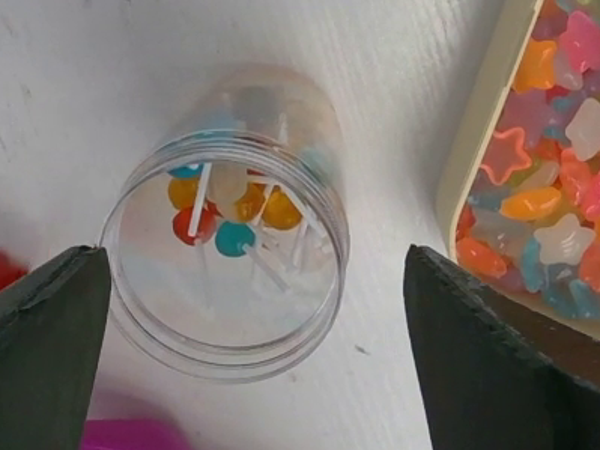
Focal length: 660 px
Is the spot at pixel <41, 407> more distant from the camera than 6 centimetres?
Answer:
yep
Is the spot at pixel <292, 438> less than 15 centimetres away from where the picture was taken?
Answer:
nope
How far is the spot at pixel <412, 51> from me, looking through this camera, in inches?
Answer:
The depth is 9.9 inches.
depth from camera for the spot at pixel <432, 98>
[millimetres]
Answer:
259 millimetres.
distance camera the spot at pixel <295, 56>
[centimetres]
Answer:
Maybe 25.6 centimetres.
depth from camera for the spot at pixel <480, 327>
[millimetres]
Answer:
Roughly 101 millimetres from the viewpoint.
